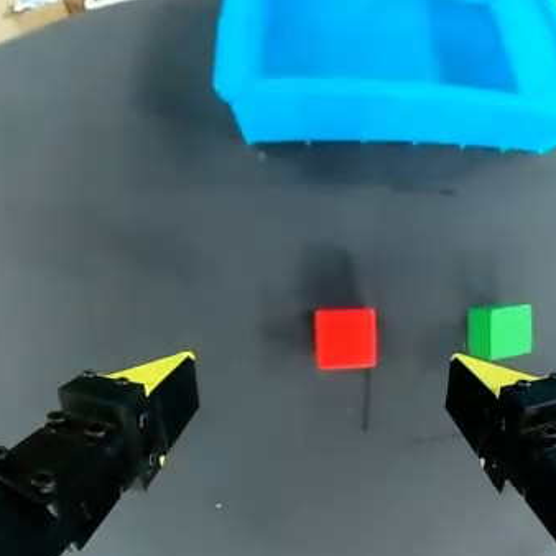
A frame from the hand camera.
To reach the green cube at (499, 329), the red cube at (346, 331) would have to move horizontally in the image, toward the right.
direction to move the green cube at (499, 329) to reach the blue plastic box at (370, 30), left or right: left
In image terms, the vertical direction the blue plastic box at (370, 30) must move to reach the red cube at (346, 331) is down.
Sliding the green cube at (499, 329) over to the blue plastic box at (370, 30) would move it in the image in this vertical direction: up.
